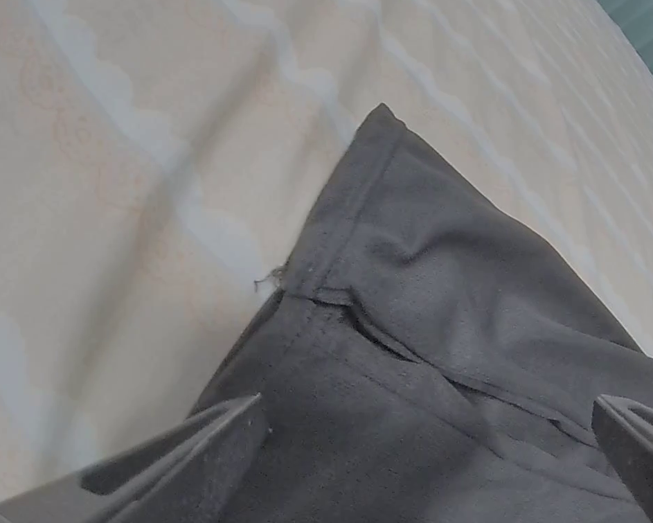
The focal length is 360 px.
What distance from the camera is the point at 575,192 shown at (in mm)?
235

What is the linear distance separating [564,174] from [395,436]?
238 mm

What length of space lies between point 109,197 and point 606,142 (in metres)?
0.43

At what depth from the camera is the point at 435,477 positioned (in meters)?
0.12

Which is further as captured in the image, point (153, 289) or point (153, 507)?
point (153, 289)

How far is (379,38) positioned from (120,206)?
168mm

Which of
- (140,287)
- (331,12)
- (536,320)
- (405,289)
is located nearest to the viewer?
(140,287)

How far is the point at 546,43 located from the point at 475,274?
361mm

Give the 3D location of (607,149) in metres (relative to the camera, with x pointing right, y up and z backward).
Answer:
(0.297, 0.120, -0.296)

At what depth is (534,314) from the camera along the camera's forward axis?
0.16 metres

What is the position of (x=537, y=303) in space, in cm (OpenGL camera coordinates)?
(10.6, -2.4, -16.4)

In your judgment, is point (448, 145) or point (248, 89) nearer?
point (248, 89)

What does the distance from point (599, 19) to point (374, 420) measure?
99.3cm

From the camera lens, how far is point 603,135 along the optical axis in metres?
0.30

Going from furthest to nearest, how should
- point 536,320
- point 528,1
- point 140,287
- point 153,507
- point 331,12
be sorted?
point 528,1, point 331,12, point 536,320, point 140,287, point 153,507

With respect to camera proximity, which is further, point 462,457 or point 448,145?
point 448,145

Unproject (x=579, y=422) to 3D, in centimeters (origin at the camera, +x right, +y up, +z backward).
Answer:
(12.3, -8.8, -14.7)

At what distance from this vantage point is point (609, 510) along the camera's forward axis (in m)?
0.14

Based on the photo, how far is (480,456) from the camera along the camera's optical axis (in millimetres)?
126

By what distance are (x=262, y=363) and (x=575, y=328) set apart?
0.17 m

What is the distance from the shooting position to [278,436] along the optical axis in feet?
0.36

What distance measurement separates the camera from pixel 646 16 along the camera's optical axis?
0.83 meters

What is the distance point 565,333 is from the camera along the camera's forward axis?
16.2 cm
